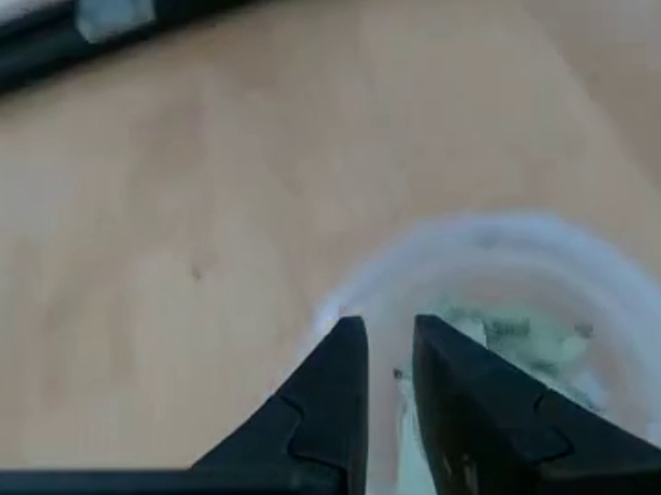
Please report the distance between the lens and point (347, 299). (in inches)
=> 8 inches.
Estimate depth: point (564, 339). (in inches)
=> 7 inches.
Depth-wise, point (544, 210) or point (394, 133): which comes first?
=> Point (544, 210).
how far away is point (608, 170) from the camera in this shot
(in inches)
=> 10 inches.
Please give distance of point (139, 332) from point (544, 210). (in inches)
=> 7 inches.
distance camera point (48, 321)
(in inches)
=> 11 inches.
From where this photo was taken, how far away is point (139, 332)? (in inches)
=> 10 inches.
